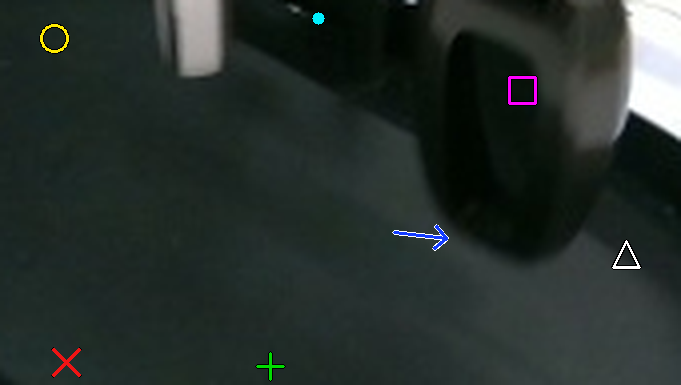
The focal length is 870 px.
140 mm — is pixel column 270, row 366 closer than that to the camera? No
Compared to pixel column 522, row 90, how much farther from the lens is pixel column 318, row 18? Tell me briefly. It's 118 mm farther away.
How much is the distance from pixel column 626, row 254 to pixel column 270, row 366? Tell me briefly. I get 101 mm.
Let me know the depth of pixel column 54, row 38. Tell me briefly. Looks like 275 mm.
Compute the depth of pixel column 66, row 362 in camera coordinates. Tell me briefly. Somewhere near 232 mm.
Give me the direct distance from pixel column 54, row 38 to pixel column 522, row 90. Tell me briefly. ~174 mm
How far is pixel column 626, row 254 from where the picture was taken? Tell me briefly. Approximately 251 mm.
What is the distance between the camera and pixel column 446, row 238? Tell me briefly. Its depth is about 251 mm.
